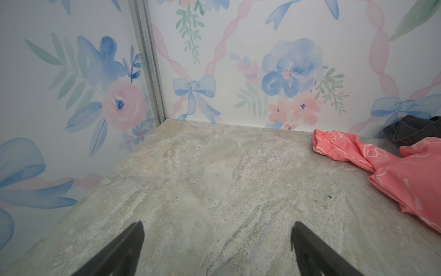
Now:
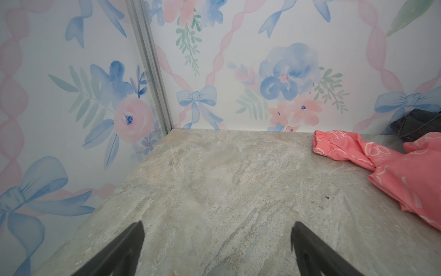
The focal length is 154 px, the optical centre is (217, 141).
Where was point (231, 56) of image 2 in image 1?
[235, 46]
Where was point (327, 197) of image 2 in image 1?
[330, 197]
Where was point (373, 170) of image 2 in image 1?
[372, 171]
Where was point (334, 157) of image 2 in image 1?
[334, 157]
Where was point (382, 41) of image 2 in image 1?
[385, 45]
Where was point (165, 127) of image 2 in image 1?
[158, 116]
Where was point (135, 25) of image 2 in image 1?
[131, 0]
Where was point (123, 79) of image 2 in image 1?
[115, 59]
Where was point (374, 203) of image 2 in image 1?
[375, 204]
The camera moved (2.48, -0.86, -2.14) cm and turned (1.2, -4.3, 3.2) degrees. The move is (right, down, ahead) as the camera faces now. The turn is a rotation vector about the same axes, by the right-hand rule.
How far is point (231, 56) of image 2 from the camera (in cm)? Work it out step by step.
In image 1: (235, 46)
Lens distortion: small, but non-square pixels can throw off triangulation
Estimated depth ≈ 43.4 cm
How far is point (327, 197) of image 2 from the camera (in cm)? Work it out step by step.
In image 1: (330, 197)
Lens distortion: small
Corrected for the turn = (330, 197) rotated by (-1.2, 4.3, -3.2) degrees = (353, 197)
Disparity in x = 353 - 327 = 26 px
Pixels from centre = 353 - 217 = 136 px
Depth = (focal length · move right - pixels from centre · move ahead) / disparity = (154 · 2.48 - 136 · (-2.14)) / 26 = (381.92 - (-291.04)) / 26 = 672.96 / 26 = 25.9 cm
